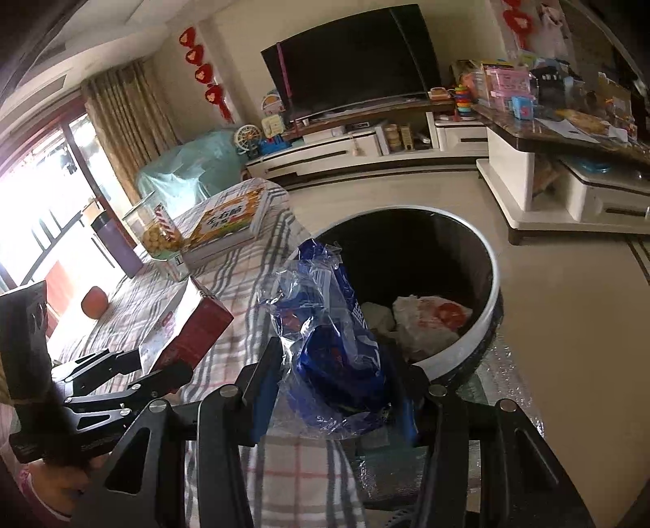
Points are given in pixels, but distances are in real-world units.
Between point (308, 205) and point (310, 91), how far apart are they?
2.898 ft

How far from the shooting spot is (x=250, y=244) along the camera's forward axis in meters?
0.35

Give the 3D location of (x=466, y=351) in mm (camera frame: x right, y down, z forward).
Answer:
(88, 47, 139)

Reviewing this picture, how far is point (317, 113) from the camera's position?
1.56 meters

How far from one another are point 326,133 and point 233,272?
1.61m

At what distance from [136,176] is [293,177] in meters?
1.60

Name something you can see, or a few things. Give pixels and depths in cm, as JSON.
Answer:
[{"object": "crumpled blue plastic wrapper", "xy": [333, 325], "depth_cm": 10.0}]

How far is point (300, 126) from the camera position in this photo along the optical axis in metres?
1.61

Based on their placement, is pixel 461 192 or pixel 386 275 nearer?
pixel 386 275

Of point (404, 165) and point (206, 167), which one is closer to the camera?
point (404, 165)

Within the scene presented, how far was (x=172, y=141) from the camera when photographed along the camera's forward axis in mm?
2070

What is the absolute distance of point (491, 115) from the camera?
2.291ft

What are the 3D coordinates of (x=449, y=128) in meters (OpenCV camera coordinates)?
(0.722, -0.906, 1.186)

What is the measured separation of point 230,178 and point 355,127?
1053mm

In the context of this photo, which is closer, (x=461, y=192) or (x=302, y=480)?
(x=302, y=480)

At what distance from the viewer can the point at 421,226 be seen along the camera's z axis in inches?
10.05

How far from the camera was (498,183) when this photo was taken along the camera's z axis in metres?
0.89

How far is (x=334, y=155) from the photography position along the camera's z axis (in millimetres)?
1607
